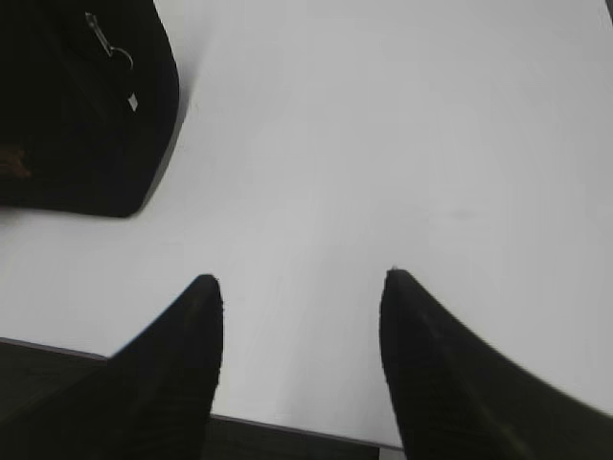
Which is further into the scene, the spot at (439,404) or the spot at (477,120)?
That would be the spot at (477,120).
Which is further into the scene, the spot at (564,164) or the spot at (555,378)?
That would be the spot at (564,164).
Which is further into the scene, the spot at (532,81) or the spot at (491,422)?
That would be the spot at (532,81).
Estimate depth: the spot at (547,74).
Close to 20.1 inches.
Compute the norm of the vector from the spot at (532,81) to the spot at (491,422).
roughly 20.4 inches
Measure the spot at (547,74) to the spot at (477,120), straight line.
My estimate is 4.3 inches.
